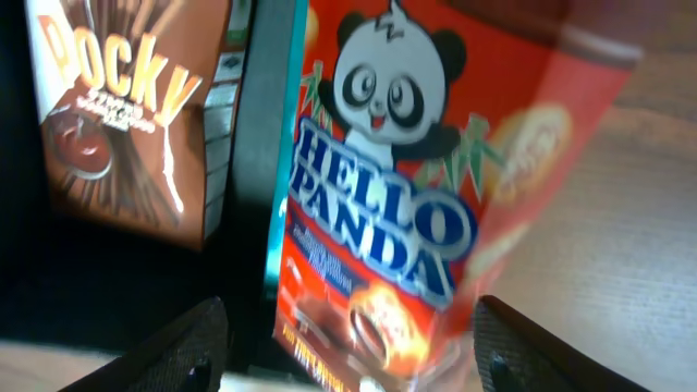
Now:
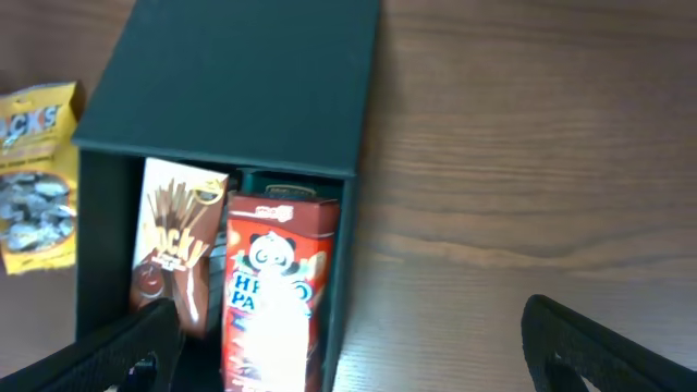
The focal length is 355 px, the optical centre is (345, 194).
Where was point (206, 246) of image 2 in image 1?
[196, 82]
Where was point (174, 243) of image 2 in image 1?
[122, 70]
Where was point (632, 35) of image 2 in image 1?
out of view
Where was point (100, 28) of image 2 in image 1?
out of view
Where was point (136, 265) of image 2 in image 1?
[46, 112]
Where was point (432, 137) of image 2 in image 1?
out of view
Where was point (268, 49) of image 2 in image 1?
out of view
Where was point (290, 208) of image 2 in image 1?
out of view
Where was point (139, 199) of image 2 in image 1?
out of view
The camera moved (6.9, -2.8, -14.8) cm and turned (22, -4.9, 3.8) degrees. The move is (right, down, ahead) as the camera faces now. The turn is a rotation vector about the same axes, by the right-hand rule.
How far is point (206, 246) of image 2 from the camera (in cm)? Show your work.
In image 1: (196, 82)
Lens distortion: small
Corrected for the turn = (196, 82) rotated by (-22, 4.9, -3.8) degrees = (234, 231)
Parallax in x = 234 - 206 = 28 px
Pixels from centre = 234 - 345 = -111 px
Depth = (focal length · move right - pixels from centre · move ahead) / parallax = (355 · 6.9 - (-111) · (-14.8)) / 28 = (2449.5 - 1642.8) / 28 = 806.7 / 28 = 28.8 cm
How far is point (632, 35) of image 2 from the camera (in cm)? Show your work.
In image 1: out of view, so can't triangulate
Estimated depth ≈ 27.6 cm
